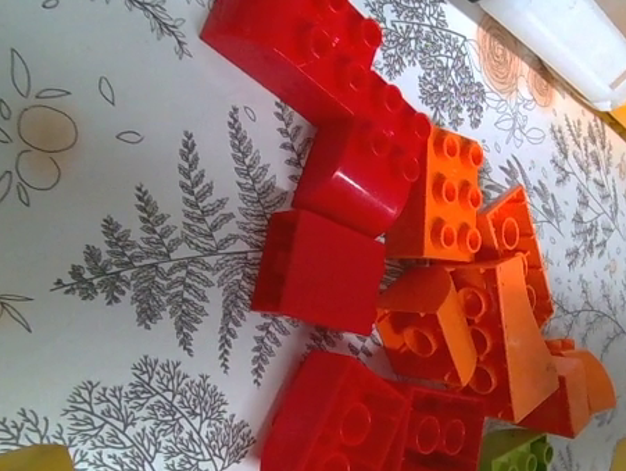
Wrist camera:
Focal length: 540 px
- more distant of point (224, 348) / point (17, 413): point (224, 348)
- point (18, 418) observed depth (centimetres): 12.2
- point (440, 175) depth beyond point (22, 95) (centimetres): 6.9
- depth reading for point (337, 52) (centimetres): 16.4
